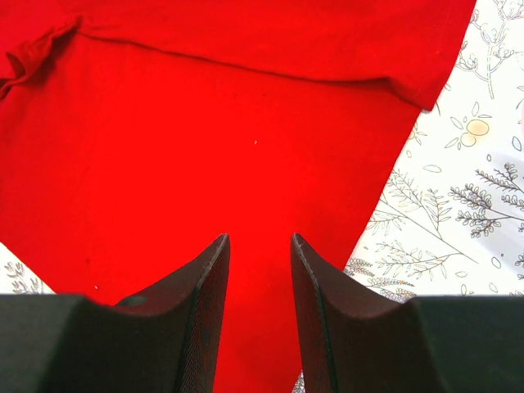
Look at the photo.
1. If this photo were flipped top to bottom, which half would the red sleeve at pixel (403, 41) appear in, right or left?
right
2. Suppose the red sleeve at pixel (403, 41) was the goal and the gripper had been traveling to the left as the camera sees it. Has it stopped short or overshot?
overshot
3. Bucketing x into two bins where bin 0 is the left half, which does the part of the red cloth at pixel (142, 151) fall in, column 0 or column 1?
column 0
